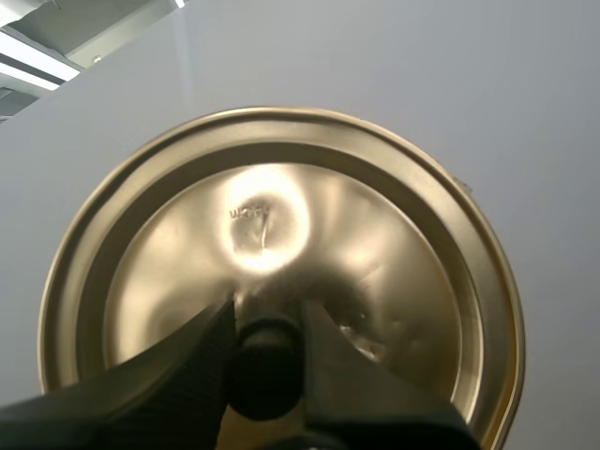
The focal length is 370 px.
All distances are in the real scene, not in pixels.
Prompt: Length of the straight line joining the point at (159,104) and the point at (157,102)? Tell me briefly.
Response: Estimated: 0.004 m.

Prompt: From where this photo was taken, how far away is the point at (369,90)? Tell me briefly.
Response: Roughly 0.373 m.

Prompt: The point at (484,61) is how far from the camera? Tell me briefly.
Response: 0.369 m, roughly.

Prompt: How far into the scene is the point at (159,104), counting from the camera? Tell me briefly.
Response: Its depth is about 0.375 m.

Prompt: The point at (509,120) is how far from the camera? Tell me briefly.
Response: Looks like 0.367 m.

Prompt: In the actual world, the point at (419,117) is how far from the point at (369,90)? Tell me briefly.
Response: I get 0.058 m.

Prompt: How far does the point at (484,61) sit from the point at (361,105)? Tell me briefly.
Response: The distance is about 0.133 m.

Prompt: Say the depth of the point at (157,102). Tell me briefly.
Response: I'd estimate 0.375 m.

